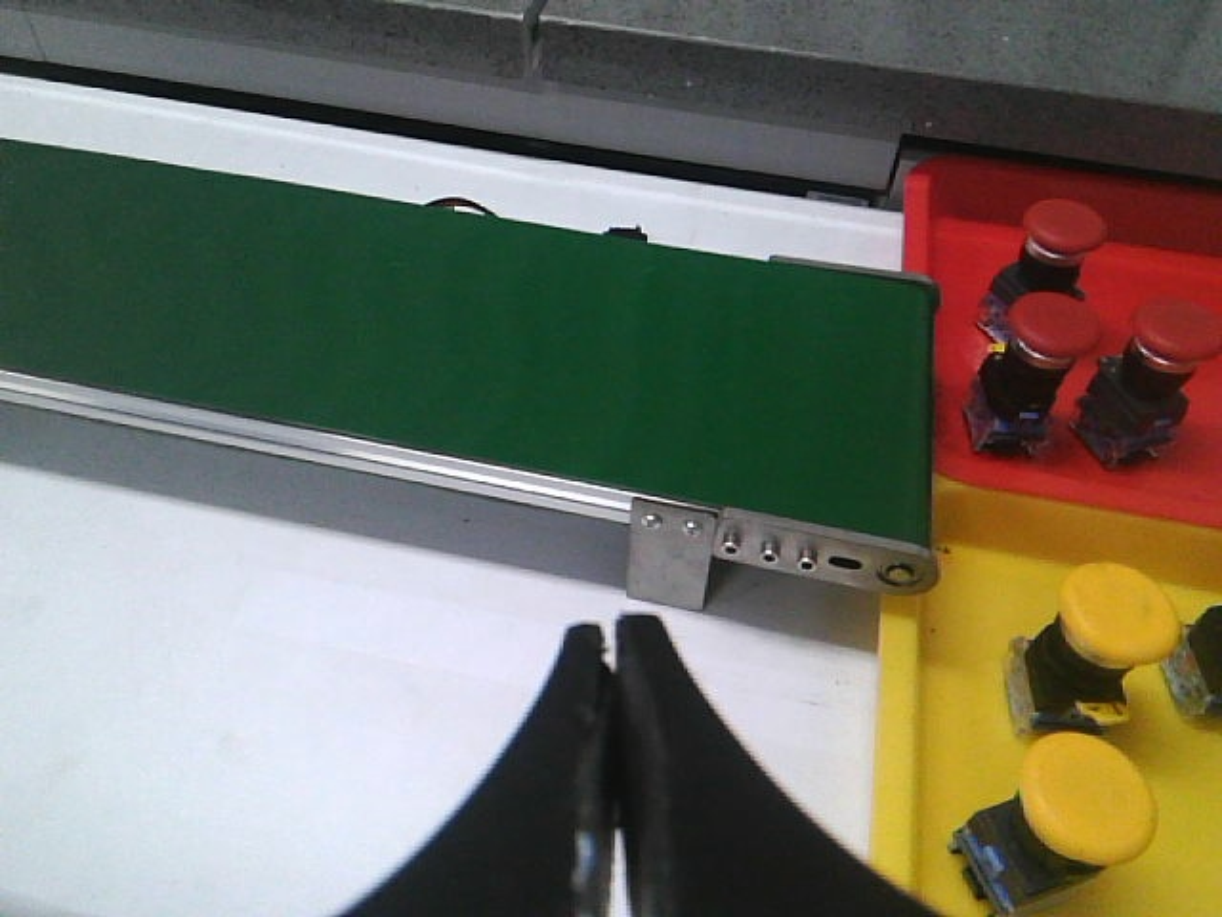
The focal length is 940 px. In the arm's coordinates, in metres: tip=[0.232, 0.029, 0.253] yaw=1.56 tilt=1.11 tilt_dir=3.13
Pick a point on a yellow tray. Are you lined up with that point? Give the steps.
Yellow tray: at (948, 759)
Going straight down, the gripper lands: below the picture
Error right in the picture ≈ 0.122 m
Error up in the picture ≈ 0.097 m
Picture right, in the arm's axes = (cos(yaw), sin(yaw)) = (cos(1.56), sin(1.56)) = (0.011, 1.000)
Picture up, in the arm's axes = (-sin(yaw), cos(yaw)) = (-1.000, 0.011)
Move = error right * picture right + error up * picture up = 0.122 * (0.011, 1.000) + 0.097 * (-1.000, 0.011) = (-0.096, 0.123) m
Goal = tip + move = (0.232, 0.029) + (-0.096, 0.123) = (0.136, 0.152) m
Distance to move = sqrt((-0.096)^2 + 0.123^2) = 0.156 m
Lined up (within 0.02 m)? 0.156 >= 0.02, so no
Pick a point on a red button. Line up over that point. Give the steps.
Red button: at (1062, 228)
Going straight down, the gripper lands: below the picture
Error right in the picture ≈ 0.210 m
Error up in the picture ≈ 0.318 m
Picture right, in the arm's axes = (cos(yaw), sin(yaw)) = (cos(1.56), sin(1.56)) = (0.011, 1.000)
Picture up, in the arm's axes = (-sin(yaw), cos(yaw)) = (-1.000, 0.011)
Move = error right * picture right + error up * picture up = 0.210 * (0.011, 1.000) + 0.318 * (-1.000, 0.011) = (-0.316, 0.213) m
Goal = tip + move = (0.232, 0.029) + (-0.316, 0.213) = (-0.084, 0.242) m
Distance to move = sqrt((-0.316)^2 + 0.213^2) = 0.381 m
Lined up already (within 0.02 m)? 0.381 >= 0.02, so no
